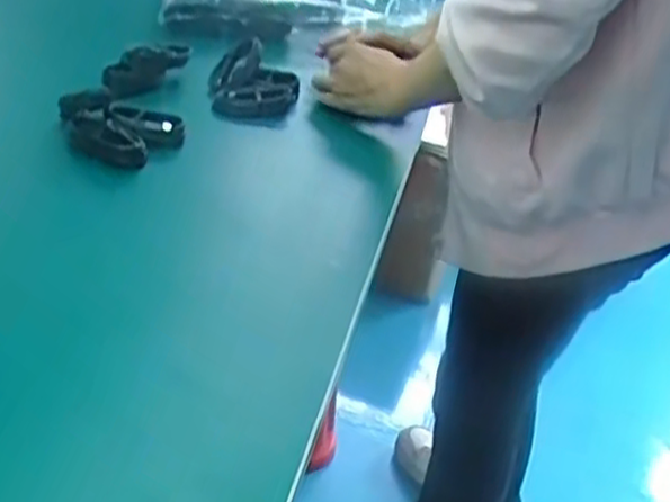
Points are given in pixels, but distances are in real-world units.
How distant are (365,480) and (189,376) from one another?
81.8cm

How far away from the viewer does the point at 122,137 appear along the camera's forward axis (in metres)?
0.690

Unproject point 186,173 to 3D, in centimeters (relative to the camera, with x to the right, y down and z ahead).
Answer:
(-12.2, -6.3, 69.8)

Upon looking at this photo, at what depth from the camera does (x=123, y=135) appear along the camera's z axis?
27.26 inches

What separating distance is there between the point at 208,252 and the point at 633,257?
368mm

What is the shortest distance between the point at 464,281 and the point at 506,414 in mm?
245

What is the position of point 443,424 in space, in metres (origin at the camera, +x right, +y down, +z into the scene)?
(0.128, 0.206, 1.014)

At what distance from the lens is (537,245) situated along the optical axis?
2.412ft

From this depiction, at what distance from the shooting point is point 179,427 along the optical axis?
0.532 metres

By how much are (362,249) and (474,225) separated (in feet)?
0.503

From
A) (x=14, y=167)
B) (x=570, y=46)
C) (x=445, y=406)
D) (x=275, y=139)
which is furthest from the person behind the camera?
(x=445, y=406)

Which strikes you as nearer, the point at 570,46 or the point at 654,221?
the point at 570,46

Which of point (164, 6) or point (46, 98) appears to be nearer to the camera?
point (46, 98)

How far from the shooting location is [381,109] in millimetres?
764

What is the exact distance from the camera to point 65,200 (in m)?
0.628

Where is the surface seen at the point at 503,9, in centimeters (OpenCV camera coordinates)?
(11.0, -15.8, 56.1)

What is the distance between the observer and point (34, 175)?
0.654m

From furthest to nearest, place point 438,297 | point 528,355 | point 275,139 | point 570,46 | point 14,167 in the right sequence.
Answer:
point 438,297, point 528,355, point 275,139, point 14,167, point 570,46

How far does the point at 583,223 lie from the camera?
2.286ft

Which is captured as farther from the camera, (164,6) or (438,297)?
(438,297)

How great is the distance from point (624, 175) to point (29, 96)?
1.780ft

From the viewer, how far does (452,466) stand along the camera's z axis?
105.2 cm

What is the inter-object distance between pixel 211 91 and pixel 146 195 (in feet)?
0.559
